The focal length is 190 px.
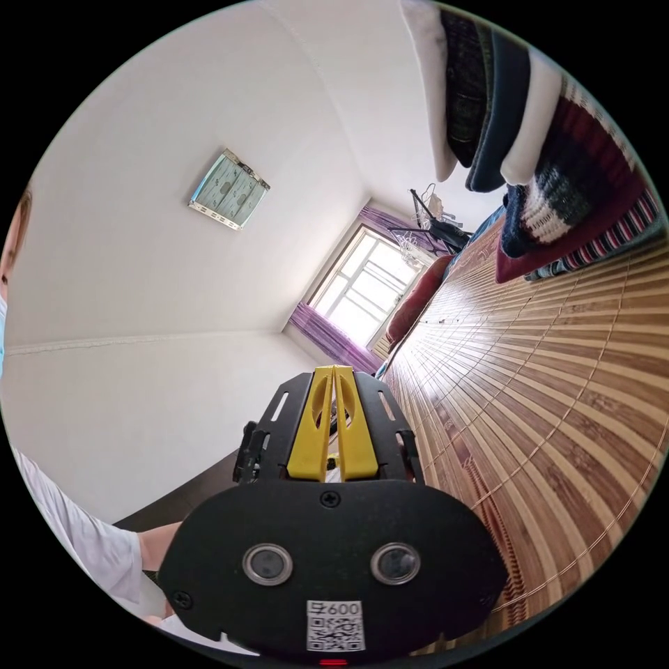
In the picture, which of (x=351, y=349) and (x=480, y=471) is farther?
(x=351, y=349)

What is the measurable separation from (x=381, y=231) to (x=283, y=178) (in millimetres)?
2366

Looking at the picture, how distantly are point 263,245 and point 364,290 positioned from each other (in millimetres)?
2310

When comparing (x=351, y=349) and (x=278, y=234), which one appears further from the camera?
(x=351, y=349)

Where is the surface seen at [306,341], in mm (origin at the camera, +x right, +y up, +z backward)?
(-666, 72, -4611)

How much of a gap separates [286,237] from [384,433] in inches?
132.56

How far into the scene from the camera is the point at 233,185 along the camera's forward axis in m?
1.547

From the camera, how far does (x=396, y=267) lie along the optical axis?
12.516 ft

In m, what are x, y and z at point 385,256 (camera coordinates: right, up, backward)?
(1.079, 1.857, -3.870)

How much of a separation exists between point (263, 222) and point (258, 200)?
1.274 feet

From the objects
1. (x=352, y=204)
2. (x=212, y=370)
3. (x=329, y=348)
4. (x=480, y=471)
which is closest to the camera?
(x=480, y=471)

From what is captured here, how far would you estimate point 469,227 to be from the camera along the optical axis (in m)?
2.364

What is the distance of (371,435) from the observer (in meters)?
0.070

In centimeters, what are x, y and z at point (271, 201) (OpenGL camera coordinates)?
(-85.5, 190.8, -215.5)

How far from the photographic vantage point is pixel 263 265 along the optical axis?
2878 mm

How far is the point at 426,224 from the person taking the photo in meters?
2.466

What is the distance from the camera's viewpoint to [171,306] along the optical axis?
6.540 feet

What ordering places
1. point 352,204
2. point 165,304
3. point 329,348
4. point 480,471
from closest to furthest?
point 480,471
point 165,304
point 352,204
point 329,348

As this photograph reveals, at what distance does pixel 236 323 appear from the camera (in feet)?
10.755

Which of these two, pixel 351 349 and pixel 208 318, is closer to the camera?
pixel 208 318

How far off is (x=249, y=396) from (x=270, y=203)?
274.2cm

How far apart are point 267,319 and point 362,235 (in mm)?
2776

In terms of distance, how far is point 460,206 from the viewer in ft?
6.950
